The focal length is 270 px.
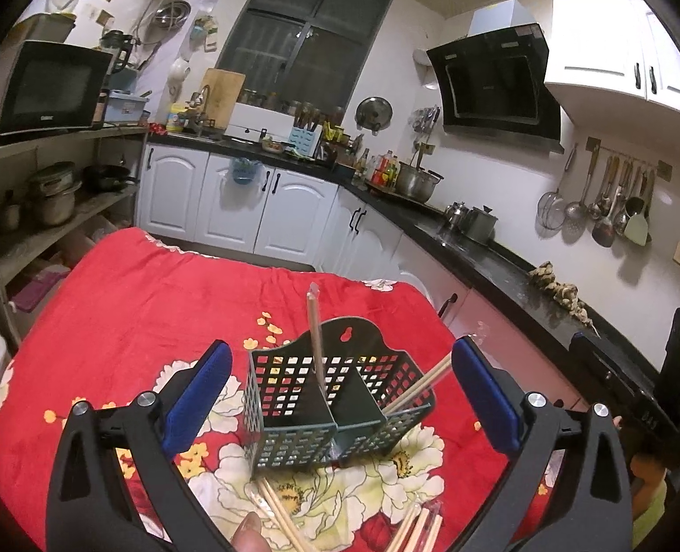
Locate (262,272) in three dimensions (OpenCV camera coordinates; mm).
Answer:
(-167, -8, 569)

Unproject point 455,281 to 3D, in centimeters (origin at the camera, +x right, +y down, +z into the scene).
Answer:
(30.7, 1.6, 67.6)

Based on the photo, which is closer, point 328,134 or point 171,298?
point 171,298

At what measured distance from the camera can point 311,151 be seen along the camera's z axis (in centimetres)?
195.1

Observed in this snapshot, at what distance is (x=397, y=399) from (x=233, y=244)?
1.619 m

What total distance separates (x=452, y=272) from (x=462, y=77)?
1231mm

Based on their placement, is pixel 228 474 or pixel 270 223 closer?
pixel 228 474

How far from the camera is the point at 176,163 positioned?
50.35 inches

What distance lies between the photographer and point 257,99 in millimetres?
1710

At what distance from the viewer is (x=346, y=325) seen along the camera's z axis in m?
0.243

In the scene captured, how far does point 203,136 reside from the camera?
1.558 metres

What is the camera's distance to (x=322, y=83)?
5.961ft

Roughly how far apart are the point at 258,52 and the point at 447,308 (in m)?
2.337

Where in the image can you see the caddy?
(333, 407)

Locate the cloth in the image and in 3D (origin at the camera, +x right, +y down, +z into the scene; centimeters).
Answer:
(118,307), at (-33.6, 5.0, 30.7)

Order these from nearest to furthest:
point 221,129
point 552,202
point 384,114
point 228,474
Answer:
point 228,474 → point 552,202 → point 221,129 → point 384,114

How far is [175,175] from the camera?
4.300ft

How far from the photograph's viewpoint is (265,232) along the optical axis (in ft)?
5.484

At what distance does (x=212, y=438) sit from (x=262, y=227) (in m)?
1.543
